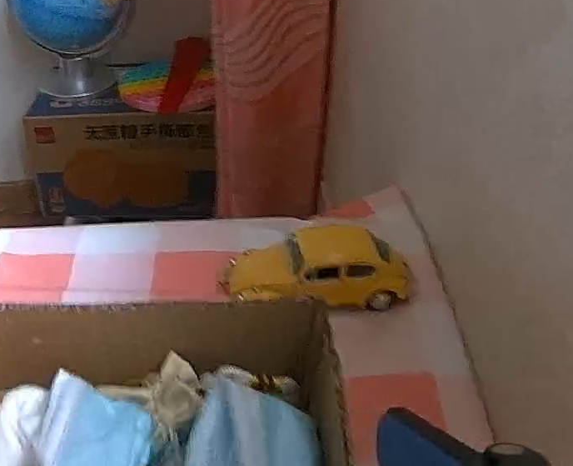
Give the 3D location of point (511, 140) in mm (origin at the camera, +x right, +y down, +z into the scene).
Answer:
(123, -50, 320)

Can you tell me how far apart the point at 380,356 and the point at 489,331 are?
6.7 cm

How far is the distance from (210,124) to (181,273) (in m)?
0.63

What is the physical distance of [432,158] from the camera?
1.469 feet

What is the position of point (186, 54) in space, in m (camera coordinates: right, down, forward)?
(-0.181, -0.336, 1.125)

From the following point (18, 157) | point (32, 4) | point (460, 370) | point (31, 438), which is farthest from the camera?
point (18, 157)

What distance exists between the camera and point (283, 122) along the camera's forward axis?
836 millimetres

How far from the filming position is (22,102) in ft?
3.94

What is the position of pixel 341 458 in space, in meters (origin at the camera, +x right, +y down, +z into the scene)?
(0.024, 0.090, 0.240)

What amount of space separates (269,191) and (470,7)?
1.831 ft

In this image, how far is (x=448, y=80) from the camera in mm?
408

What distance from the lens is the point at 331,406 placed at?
0.866 ft

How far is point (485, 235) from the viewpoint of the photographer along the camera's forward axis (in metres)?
0.36

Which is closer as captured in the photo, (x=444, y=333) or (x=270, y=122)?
(x=444, y=333)

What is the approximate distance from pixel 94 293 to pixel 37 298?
0.04m

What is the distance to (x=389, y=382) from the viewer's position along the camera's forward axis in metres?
0.35

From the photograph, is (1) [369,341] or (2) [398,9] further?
(2) [398,9]

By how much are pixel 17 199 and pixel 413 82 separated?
3.632ft

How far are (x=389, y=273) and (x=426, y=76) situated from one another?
161 millimetres

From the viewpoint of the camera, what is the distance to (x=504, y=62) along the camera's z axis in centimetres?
32.2

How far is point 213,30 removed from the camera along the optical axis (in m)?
0.77

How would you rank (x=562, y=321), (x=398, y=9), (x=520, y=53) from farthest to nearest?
1. (x=398, y=9)
2. (x=520, y=53)
3. (x=562, y=321)
